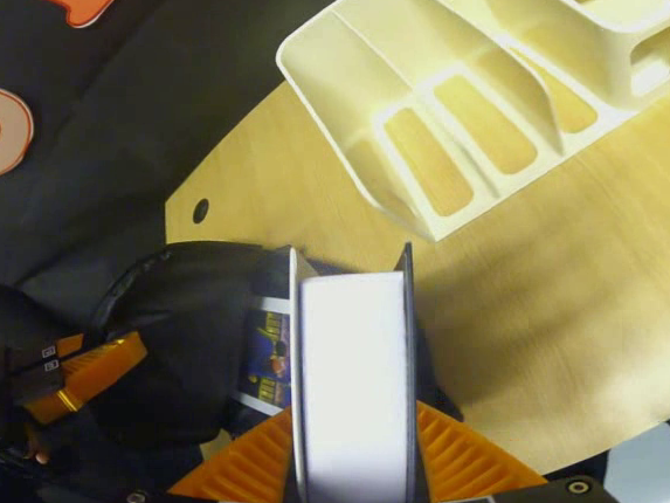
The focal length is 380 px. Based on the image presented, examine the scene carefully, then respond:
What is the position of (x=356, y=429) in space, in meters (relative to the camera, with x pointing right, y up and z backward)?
(0.006, -0.064, -0.106)

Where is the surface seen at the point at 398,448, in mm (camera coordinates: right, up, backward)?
(20, -71, -102)

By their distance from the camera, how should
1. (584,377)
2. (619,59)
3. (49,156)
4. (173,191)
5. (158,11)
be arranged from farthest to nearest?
(173,191) > (49,156) > (158,11) > (584,377) > (619,59)

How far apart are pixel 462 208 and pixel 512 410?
0.225 metres

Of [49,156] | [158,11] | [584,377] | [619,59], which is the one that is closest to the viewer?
[619,59]

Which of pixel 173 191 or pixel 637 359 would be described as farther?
pixel 173 191

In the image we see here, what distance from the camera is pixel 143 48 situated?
39.6 cm

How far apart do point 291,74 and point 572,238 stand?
0.310 meters

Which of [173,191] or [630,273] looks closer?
[630,273]

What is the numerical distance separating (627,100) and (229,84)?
0.545 meters

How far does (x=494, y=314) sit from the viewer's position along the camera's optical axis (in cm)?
31.3

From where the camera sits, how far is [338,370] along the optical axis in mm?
115

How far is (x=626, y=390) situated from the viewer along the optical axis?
21.9 centimetres

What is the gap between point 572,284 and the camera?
0.281 meters

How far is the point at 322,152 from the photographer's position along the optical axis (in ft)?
1.602

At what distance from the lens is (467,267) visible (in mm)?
341

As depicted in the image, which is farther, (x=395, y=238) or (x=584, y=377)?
(x=395, y=238)

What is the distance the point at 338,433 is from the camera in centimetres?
10.6

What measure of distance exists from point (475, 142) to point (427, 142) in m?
0.058

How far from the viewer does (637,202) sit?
0.246 m

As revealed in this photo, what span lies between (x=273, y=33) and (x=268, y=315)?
454 millimetres

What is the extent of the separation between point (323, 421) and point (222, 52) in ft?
1.817

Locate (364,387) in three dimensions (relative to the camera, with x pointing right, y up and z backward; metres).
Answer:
(0.009, -0.049, -0.112)
